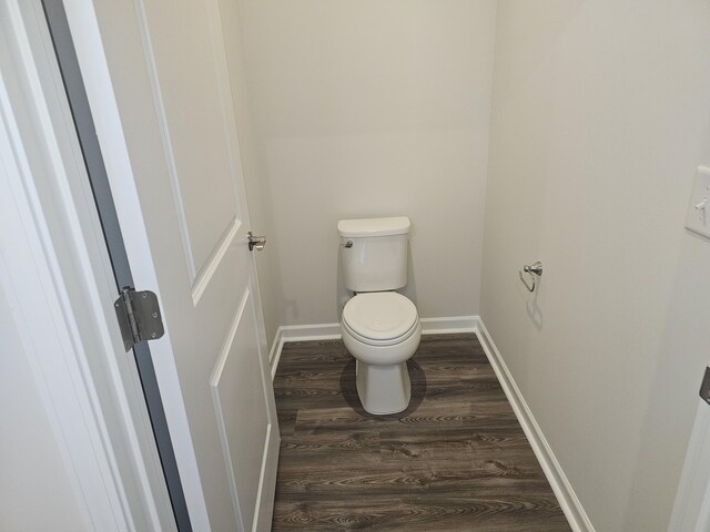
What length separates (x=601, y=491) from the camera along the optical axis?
1.36 meters

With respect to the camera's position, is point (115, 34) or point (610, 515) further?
point (610, 515)

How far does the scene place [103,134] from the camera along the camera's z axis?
2.17 feet

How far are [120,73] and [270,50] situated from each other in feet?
5.28

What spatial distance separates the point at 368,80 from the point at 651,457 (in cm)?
181

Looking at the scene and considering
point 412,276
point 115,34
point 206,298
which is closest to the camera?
point 115,34

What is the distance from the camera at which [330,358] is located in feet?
8.23

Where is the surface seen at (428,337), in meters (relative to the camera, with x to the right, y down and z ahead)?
(0.42, 0.41, 2.66)

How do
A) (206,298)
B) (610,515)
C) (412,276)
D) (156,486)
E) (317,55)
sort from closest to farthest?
(156,486), (206,298), (610,515), (317,55), (412,276)

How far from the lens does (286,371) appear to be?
2.41m

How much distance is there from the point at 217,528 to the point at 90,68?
941 mm

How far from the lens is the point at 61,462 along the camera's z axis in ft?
2.38

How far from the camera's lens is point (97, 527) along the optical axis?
76cm

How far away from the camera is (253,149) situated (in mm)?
2227

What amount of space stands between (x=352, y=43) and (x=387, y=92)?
266 millimetres

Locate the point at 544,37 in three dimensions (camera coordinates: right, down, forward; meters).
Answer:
(0.65, -0.78, 1.58)

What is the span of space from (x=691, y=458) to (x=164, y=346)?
0.91m

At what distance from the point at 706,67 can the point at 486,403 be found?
160 centimetres

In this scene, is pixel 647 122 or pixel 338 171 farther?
pixel 338 171

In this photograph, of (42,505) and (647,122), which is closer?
(42,505)

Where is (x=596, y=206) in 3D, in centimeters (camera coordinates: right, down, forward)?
(67, -17, 129)

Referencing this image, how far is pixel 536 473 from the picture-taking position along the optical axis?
1740 millimetres

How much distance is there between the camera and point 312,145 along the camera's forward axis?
2.27 m
